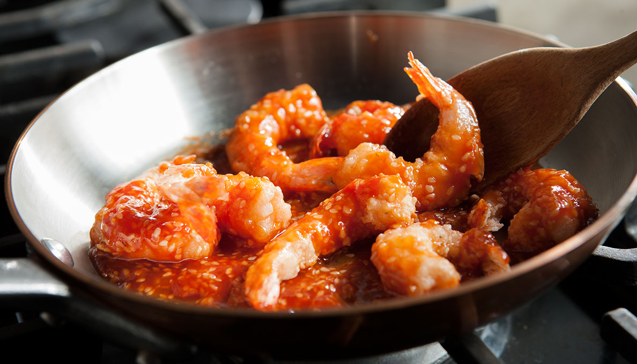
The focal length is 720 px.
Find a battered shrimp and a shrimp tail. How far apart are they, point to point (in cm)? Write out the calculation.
Battered shrimp: at (186, 213), depth ≈ 26.2 cm
Shrimp tail: at (429, 84), depth ≈ 27.6 cm
Difference in the image plane ≈ 10.3 cm
Depth difference = 27.6 - 26.2 = 1.4 cm
Straight-line distance = sqrt(difference in the image plane^2 + depth difference^2) = sqrt(10.3^2 + 1.4^2) = 10.4 cm
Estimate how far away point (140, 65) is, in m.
0.35
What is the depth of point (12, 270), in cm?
22.1
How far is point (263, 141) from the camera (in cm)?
32.5
